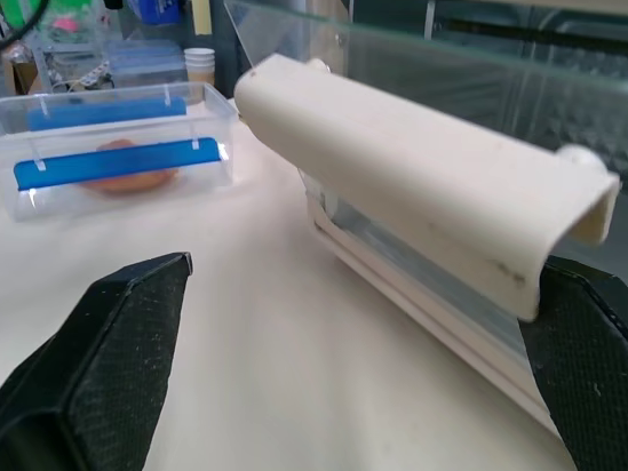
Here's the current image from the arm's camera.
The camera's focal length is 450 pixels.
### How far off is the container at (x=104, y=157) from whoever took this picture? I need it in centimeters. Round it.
The camera is 34 centimeters from the container at (x=104, y=157).

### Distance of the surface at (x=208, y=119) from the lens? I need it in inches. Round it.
About 15 inches.

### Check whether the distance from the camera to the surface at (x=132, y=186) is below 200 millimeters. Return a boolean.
false

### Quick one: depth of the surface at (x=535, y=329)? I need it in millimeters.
82 millimeters from the camera.

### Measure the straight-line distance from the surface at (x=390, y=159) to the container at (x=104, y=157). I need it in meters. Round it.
I get 0.30 meters.

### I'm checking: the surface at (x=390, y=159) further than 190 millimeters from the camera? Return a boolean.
false

